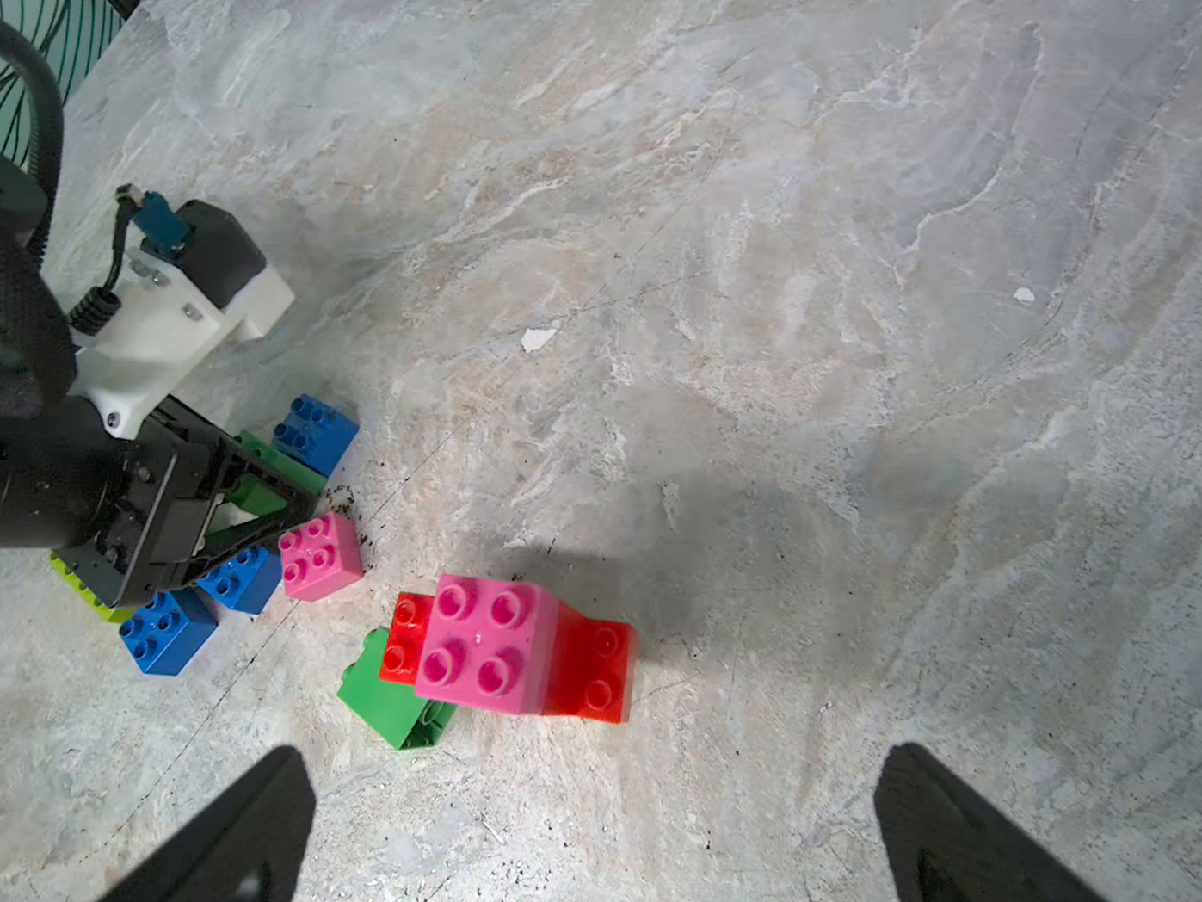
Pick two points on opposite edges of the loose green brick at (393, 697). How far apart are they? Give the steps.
True size ≈ 5.1 cm
Edge pixels: (359, 657), (434, 745)
Size in pixels = √((434 − 359)² + (745 − 657)²) = 116 px
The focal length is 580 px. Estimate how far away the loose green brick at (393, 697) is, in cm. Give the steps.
Depth = focal length × true size ÷ size in pixels = 580 × 5.1 ÷ 116 = 25.5 cm
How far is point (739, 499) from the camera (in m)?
0.28
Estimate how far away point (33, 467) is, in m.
0.20
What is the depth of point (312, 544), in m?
0.29
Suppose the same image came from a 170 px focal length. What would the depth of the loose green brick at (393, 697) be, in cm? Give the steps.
Depth = focal length × true size ÷ size in pixels = 170 × 5.1 ÷ 116 = 7.5 cm
